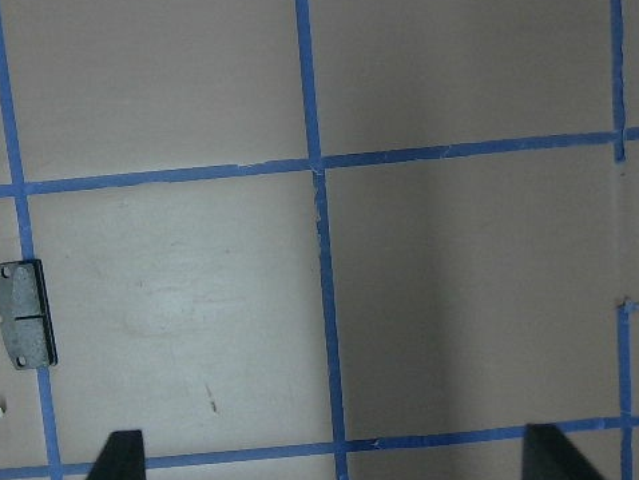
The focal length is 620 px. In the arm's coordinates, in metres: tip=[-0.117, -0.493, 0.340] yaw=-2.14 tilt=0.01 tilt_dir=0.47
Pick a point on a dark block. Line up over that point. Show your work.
Dark block: pixel (26, 316)
Spot straight below the gripper: (299, 244)
Gap right in the image ≈ -0.223 m
Gap up in the image ≈ -0.055 m
Image right, in the arm's axes = (cos(yaw), sin(yaw)) = (cos(-2.14), sin(-2.14)) = (-0.539, -0.842)
Image up, in the arm's axes = (-sin(yaw), cos(yaw)) = (0.842, -0.539)
Move = gap right × image right + gap up × image up = -0.223 × (-0.539, -0.842) + (-0.055) × (0.842, -0.539) = (0.074, 0.217) m
Goal = tip + move = (-0.117, -0.493) + (0.074, 0.217) = (-0.043, -0.276) m
Length of the move = √(0.074² + 0.217²) = 0.229 m
Lined up before moving (within 0.02 m)? 0.229 ≥ 0.02, so no
